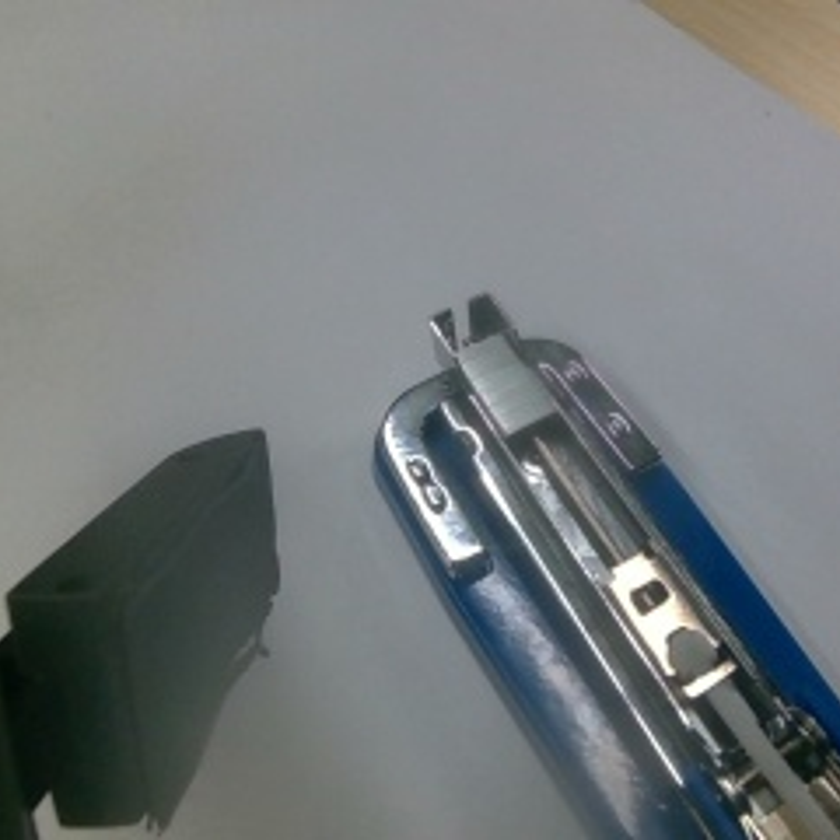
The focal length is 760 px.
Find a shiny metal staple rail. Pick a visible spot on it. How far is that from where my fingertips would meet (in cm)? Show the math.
Where the fingertips would meet: at (573, 463), depth ≈ 11.2 cm
Shiny metal staple rail: at (698, 736), depth ≈ 12.0 cm
Forward = object depth - fingertip depth = 12.0 - 11.2 = 0.8 cm
Right of the fingertips ≈ 2.0 cm
Down from the fingertips ≈ 4.4 cm
Total distance = √(forward² + right² + down²) = √(0.8² + 2.0² + 4.4²) = 4.9 cm
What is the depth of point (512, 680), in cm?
14.8
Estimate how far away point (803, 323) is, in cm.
20.6
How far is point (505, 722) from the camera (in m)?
0.151
